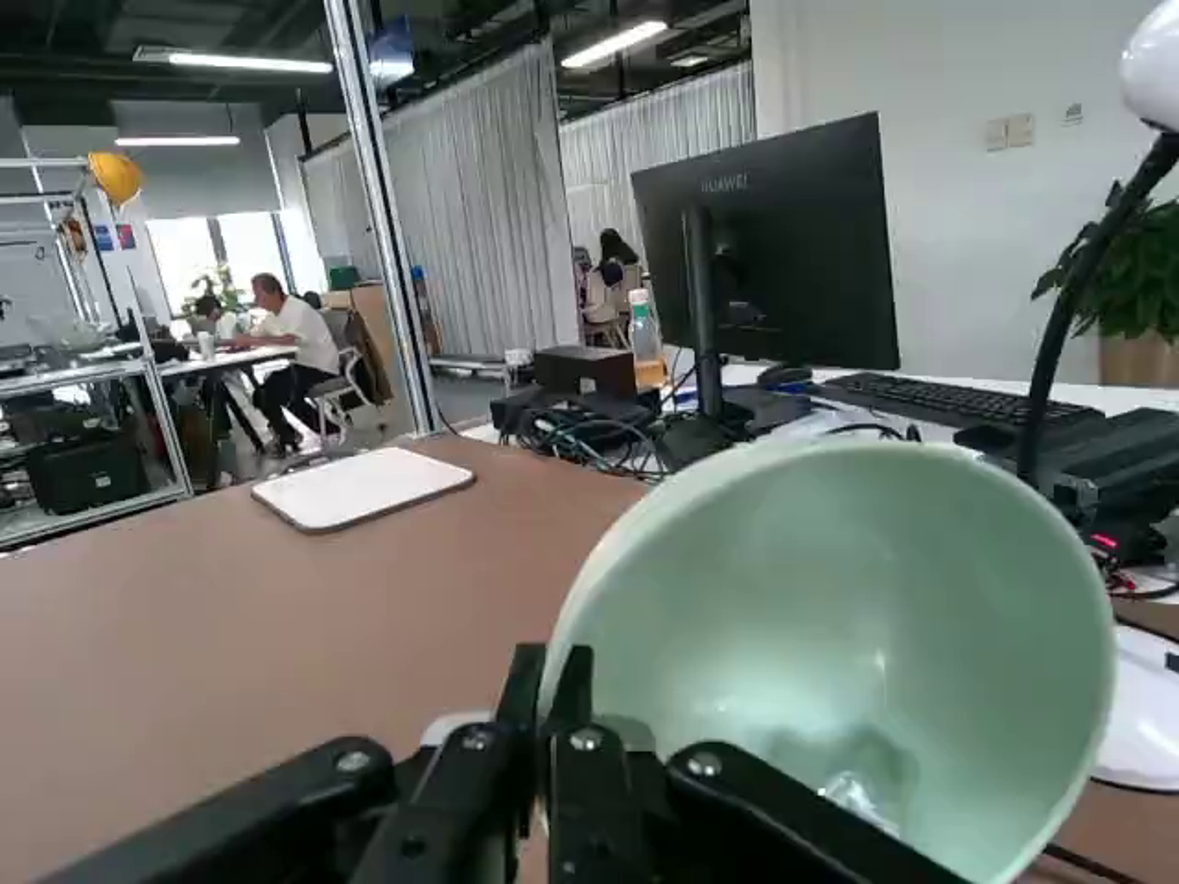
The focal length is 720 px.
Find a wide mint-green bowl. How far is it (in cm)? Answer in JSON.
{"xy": [874, 616], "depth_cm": 19.1}
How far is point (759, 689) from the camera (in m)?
0.20
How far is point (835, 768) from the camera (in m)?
0.19
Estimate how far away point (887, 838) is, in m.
0.09
